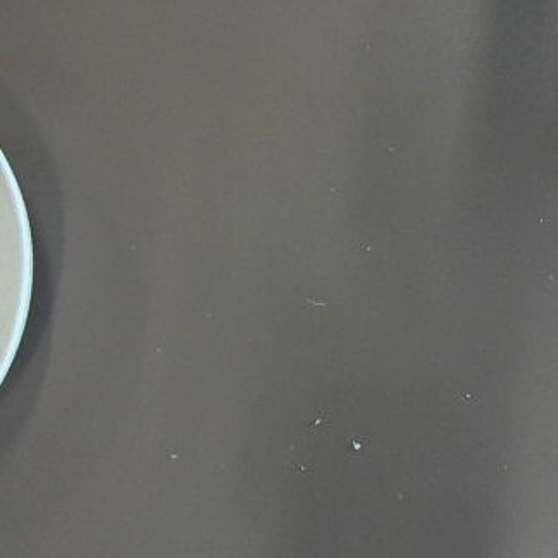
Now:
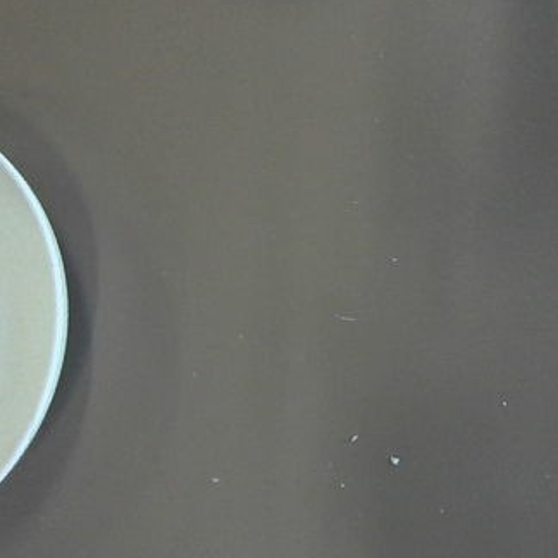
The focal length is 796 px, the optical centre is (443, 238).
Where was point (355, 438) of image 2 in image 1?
[318, 421]
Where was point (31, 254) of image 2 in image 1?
out of view
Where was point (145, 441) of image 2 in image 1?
[103, 413]
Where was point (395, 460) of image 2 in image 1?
[356, 445]
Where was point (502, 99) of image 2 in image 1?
[484, 100]
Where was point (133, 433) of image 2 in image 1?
[91, 404]
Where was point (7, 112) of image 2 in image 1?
out of view
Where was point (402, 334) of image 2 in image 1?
[371, 322]
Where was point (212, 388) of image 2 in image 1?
[176, 364]
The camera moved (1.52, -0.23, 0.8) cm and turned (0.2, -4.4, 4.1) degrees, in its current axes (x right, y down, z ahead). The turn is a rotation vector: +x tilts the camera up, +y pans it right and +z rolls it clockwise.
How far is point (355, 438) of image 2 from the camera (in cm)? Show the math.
Match in image 1: (318, 421)
Lens distortion: small
With the camera's turn undone = (318, 421) rotated by (-0.2, 4.4, -4.1) degrees = (393, 429)
Shift in x = 393 - 355 = 38 px
Pixels from centre = 393 - 443 = -50 px
Depth = (focal length · move right - pixels from centre · move ahead) / shift = (796 · 1.52 - (-50) · 0.8) / 38 = (1209.92 - (-40)) / 38 = 1249.92 / 38 = 32.9 cm
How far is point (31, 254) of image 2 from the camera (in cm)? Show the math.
Match in image 1: out of view, so can't triangulate
Depth by eye ≈ 36.3 cm
